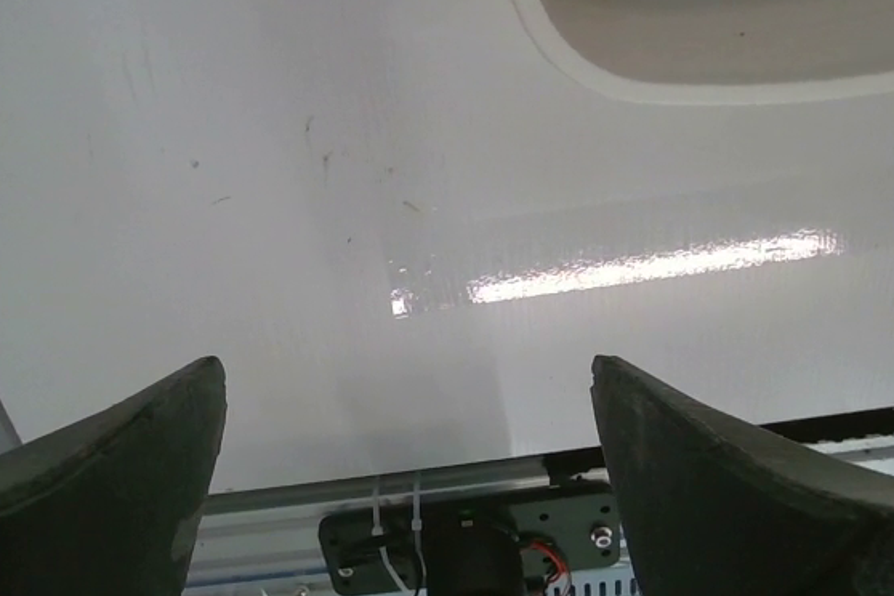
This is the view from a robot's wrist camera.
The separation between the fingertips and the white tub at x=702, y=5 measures 240 mm.
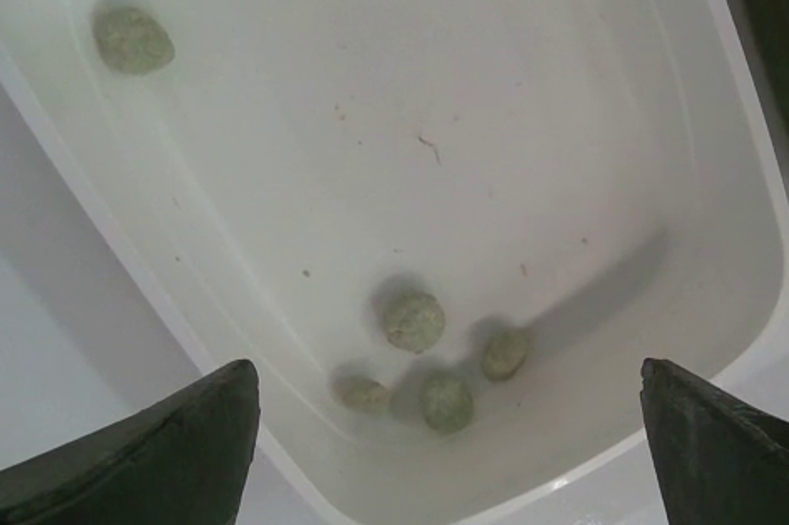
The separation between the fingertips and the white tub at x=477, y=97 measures 236 mm.
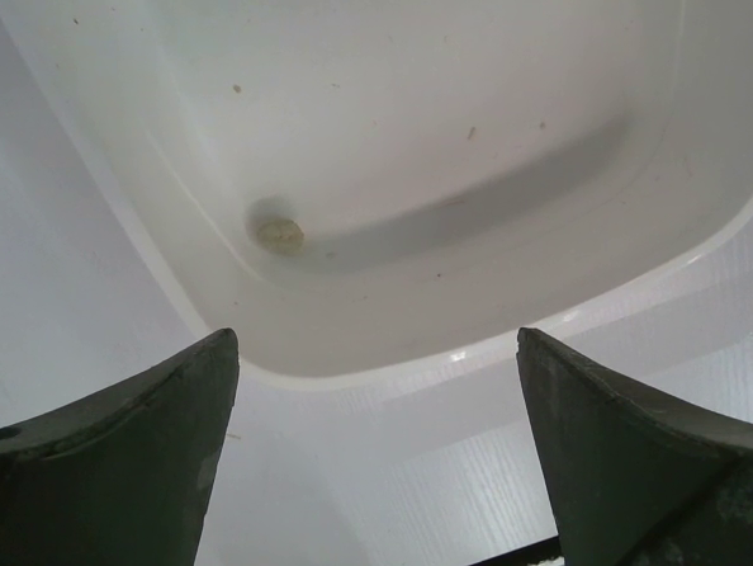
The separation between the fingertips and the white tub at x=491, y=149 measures 162 mm.
